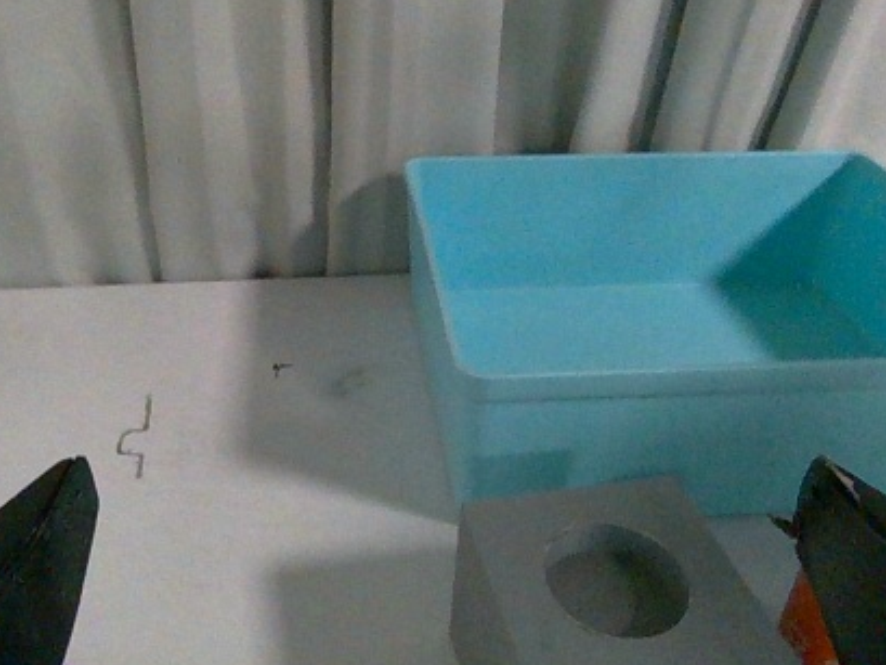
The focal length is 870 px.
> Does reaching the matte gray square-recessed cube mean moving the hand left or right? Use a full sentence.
The lateral correction needed for the matte gray square-recessed cube is to the right.
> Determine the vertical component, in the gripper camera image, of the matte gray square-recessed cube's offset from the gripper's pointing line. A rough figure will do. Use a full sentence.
For the arm to point straight at the matte gray square-recessed cube, its up/down shift in the gripper's own frame is 17 centimeters down.
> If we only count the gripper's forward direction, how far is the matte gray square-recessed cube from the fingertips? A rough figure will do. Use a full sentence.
Only counting the approach direction, the matte gray square-recessed cube is forward of the fingertip plane by 10 centimeters.
